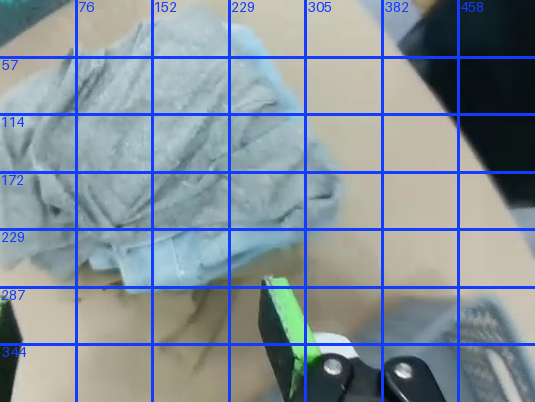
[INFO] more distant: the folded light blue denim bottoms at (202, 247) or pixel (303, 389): the folded light blue denim bottoms at (202, 247)
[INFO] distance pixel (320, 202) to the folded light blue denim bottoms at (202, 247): 0.088 m
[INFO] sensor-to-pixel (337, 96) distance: 0.412 m
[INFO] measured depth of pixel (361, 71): 0.418 m
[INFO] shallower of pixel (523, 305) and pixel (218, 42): pixel (218, 42)
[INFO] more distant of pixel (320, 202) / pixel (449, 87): pixel (449, 87)
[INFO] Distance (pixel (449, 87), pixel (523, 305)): 0.279 m
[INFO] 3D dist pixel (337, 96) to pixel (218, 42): 0.165 m
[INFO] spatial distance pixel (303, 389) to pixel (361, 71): 0.384 m
